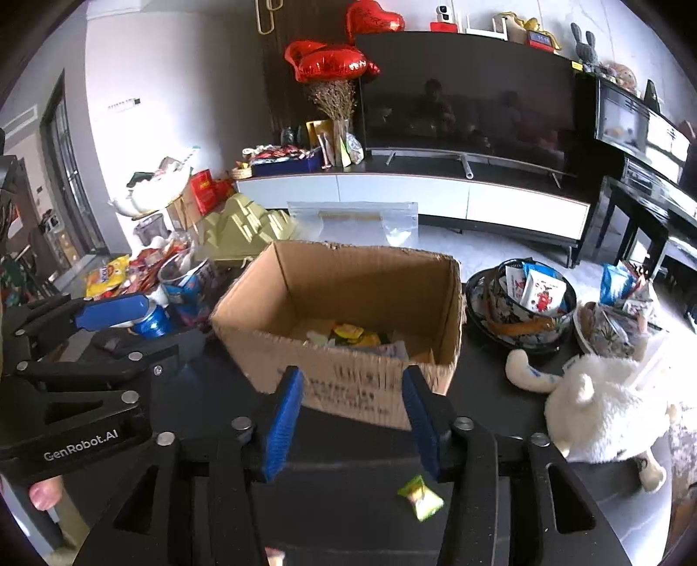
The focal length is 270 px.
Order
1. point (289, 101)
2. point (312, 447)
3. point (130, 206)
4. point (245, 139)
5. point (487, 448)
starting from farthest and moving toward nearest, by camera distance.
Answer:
point (245, 139) → point (289, 101) → point (130, 206) → point (312, 447) → point (487, 448)

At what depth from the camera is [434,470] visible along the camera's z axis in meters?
0.069

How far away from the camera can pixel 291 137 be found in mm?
1443

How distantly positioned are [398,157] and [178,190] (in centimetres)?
127.5

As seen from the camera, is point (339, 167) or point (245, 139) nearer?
point (339, 167)

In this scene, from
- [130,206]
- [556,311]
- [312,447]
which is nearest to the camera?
[312,447]

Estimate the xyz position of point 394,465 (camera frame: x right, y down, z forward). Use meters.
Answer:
(0.047, 0.188, 0.260)

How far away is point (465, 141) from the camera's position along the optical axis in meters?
1.180

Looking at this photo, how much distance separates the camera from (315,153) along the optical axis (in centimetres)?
127.6

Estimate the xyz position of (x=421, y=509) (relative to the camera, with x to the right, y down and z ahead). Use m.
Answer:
(0.072, 0.219, 0.210)

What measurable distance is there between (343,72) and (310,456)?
1.364 metres

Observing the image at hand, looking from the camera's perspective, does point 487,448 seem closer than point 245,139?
Yes

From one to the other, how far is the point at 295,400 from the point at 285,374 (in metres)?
0.013

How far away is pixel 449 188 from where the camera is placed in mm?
1122

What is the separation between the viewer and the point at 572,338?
1.135 ft

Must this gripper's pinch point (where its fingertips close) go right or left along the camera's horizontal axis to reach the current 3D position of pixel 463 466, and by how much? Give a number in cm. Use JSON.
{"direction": "right", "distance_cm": 3.1}

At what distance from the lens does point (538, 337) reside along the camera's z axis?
327 mm

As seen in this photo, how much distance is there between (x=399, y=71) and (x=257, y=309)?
141.6 centimetres

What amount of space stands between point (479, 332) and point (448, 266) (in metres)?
0.165

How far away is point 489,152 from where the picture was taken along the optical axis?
117.3 cm

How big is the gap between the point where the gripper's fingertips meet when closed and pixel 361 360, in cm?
7.1

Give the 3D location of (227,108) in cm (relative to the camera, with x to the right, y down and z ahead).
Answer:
(-138.3, -211.6, 217.5)

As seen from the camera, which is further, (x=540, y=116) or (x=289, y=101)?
(x=289, y=101)

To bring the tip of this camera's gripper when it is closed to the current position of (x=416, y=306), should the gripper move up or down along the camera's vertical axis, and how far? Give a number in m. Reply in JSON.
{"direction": "up", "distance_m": 0.028}

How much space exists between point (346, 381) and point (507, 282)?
11.78 inches

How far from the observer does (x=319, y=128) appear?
4.315 ft

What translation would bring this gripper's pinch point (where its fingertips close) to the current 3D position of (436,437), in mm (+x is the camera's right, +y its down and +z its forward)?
(25, 6, -57)
